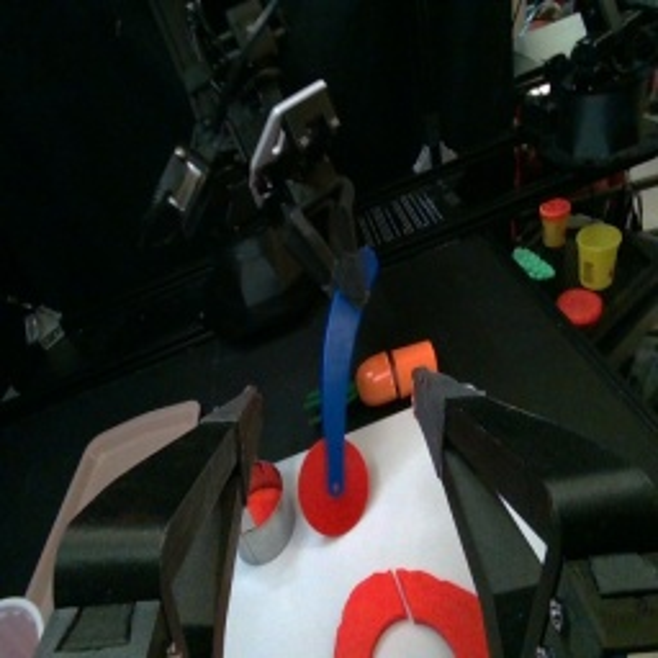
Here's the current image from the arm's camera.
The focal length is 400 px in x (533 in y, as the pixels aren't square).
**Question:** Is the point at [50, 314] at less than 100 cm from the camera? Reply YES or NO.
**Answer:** YES

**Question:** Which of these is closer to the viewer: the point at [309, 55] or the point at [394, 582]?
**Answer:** the point at [394, 582]

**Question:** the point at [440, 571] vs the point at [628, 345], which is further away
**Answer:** the point at [628, 345]

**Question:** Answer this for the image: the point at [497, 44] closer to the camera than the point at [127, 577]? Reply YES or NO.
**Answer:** NO

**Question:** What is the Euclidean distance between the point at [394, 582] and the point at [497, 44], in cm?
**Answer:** 66.5 cm

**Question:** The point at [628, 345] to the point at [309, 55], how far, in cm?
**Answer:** 63.6 cm

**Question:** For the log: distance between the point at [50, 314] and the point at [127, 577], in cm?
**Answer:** 83.9 cm

